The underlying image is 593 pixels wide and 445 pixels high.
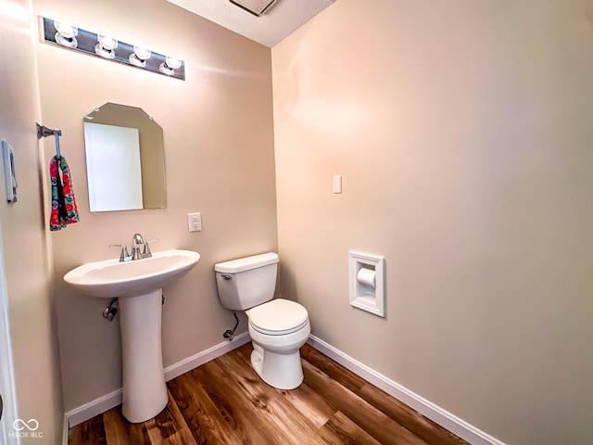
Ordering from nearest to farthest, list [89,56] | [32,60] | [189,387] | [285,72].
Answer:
[32,60] < [89,56] < [189,387] < [285,72]

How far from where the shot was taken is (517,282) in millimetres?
1085

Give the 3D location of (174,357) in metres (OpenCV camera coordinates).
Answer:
(-0.81, 0.90, 1.74)

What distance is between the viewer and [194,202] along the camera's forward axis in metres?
1.76

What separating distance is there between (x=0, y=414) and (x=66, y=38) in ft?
5.44

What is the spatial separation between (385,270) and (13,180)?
1.55 meters

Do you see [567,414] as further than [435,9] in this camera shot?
No

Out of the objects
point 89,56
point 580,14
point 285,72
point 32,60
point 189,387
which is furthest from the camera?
point 285,72

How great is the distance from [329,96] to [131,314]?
1.74 meters

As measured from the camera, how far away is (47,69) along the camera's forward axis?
1.26 metres

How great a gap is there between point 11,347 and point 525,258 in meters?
1.58

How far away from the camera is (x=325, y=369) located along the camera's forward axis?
1.80 metres

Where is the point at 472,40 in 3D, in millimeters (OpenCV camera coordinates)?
(761, -789, 1131)

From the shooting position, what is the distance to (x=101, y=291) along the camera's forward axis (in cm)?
115

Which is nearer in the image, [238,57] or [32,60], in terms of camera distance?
[32,60]

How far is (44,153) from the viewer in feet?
4.13

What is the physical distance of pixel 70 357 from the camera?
138cm

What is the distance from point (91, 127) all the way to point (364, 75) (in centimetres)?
153

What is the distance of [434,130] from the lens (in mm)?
1273

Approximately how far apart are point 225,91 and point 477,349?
2146mm

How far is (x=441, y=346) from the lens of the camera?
1340mm

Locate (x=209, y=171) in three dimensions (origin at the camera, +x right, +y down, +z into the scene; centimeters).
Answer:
(-60, -35, 182)

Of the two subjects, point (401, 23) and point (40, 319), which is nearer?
point (40, 319)
